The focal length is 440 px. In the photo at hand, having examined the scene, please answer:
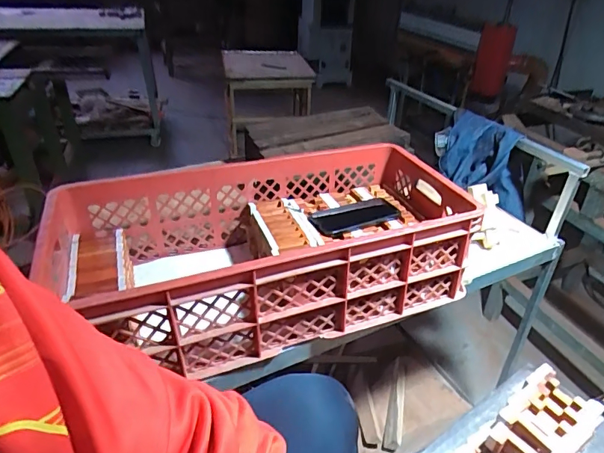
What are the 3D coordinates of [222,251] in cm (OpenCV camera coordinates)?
(-15.6, 5.0, 89.5)

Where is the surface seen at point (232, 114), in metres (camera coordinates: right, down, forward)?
(-0.426, -0.695, 2.808)

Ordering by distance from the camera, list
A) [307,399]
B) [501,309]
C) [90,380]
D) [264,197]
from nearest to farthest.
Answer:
[90,380] < [307,399] < [264,197] < [501,309]

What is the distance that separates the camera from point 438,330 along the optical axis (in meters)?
1.660

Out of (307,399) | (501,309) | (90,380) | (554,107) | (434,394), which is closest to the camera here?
(90,380)

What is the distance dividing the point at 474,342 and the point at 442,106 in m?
0.917

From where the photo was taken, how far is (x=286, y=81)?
2588 millimetres

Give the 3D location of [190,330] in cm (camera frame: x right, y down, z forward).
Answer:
(-14.7, 13.9, 60.7)

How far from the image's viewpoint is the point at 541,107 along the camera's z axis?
4.821ft

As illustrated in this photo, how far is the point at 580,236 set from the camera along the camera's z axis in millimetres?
1741

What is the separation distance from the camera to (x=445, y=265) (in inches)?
28.79

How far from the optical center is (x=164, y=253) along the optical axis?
88.2cm

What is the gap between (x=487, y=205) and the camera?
0.956 metres

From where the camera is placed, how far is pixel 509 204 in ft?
3.444

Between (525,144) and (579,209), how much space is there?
1.633 feet

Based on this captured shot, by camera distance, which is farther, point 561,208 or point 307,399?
point 561,208

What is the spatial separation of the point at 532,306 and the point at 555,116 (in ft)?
2.565

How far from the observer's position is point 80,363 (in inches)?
9.54

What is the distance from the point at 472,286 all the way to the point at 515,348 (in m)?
0.458

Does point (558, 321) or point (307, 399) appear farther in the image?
point (558, 321)

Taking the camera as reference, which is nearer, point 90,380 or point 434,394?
point 90,380

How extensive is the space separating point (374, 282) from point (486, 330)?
123.0 cm

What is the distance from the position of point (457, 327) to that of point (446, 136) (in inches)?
35.13
